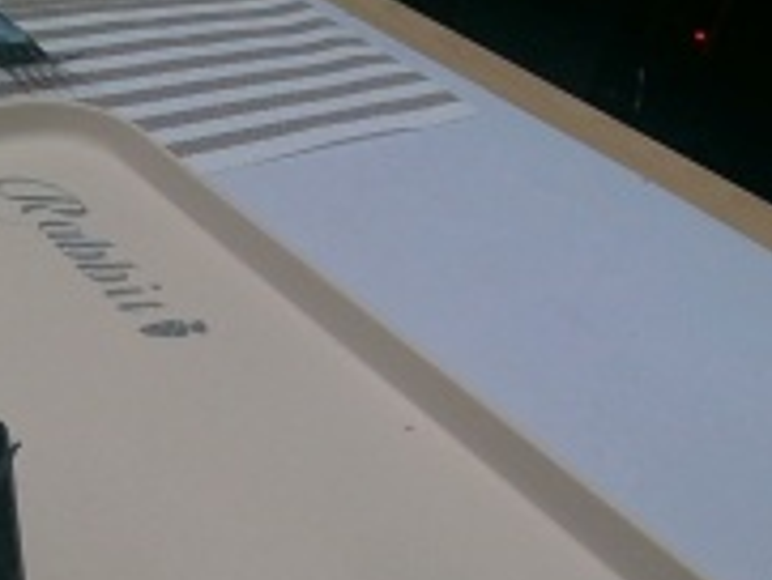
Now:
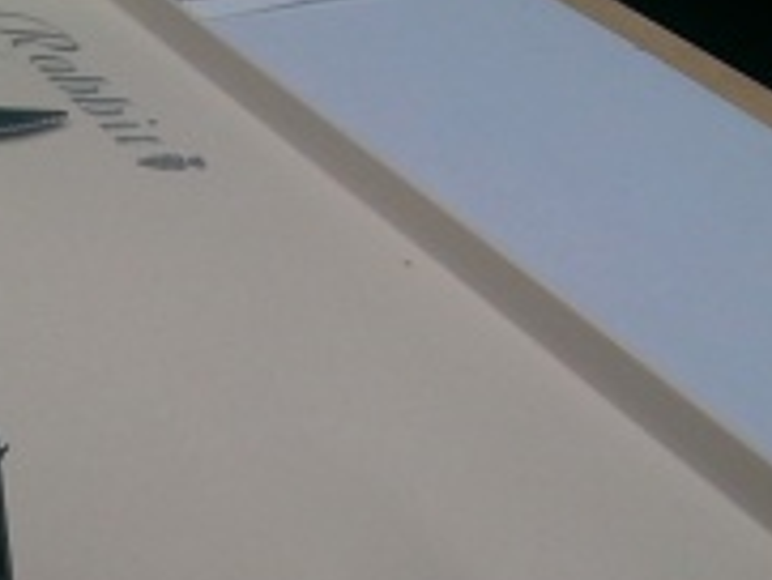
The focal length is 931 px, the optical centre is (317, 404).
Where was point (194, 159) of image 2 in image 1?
[196, 324]
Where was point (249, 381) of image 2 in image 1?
[241, 559]
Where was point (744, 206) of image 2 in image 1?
[750, 342]
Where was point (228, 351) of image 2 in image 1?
[220, 527]
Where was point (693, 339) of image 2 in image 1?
[698, 490]
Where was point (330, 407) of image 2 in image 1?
out of view
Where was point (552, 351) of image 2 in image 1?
[551, 513]
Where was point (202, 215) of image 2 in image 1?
[200, 380]
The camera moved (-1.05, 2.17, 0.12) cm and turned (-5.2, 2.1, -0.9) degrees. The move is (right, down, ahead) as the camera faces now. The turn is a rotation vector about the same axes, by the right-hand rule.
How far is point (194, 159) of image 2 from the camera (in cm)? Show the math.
In image 1: (196, 324)
Lens distortion: small
Without the rotation = (196, 324) rotated by (5.2, -2.1, 0.9) degrees = (161, 235)
Shift in y = 235 − 159 = 76 px
Pixels from centre = 235 − 404 = -169 px
Depth = (focal length × move down − pixels from centre × move ahead) / shift = (931 × 2.17 − (-169) × 0.12) / 76 = (2020.27 − (-20.28)) / 76 = 2040.55 / 76 = 26.8 cm
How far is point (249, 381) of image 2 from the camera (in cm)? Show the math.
In image 1: (241, 559)
Lens distortion: small
Without the rotation = (241, 559) rotated by (5.2, -2.1, 0.9) degrees = (206, 472)
Shift in y = 472 − 381 = 91 px
Pixels from centre = 472 − 404 = 68 px
Depth = (focal length × move down − pixels from centre × move ahead) / shift = (931 × 2.17 − 68 × 0.12) / 91 = (2020.27 − 8.16) / 91 = 2012.11 / 91 = 22.1 cm
